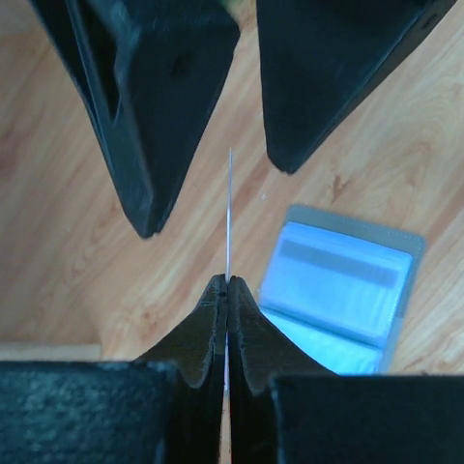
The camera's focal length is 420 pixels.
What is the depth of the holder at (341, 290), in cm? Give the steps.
Real span ~ 10.0 cm
Opposite edges: (267, 270), (405, 312)
Span in pixels = sqrt((405 - 267)**2 + (312 - 270)**2) = 144 px
Distance = focal length * real span / span in pixels = 420 * 10.0 / 144 = 29.2 cm
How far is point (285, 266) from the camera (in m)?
0.314
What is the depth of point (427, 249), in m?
0.291
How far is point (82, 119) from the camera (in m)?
0.441
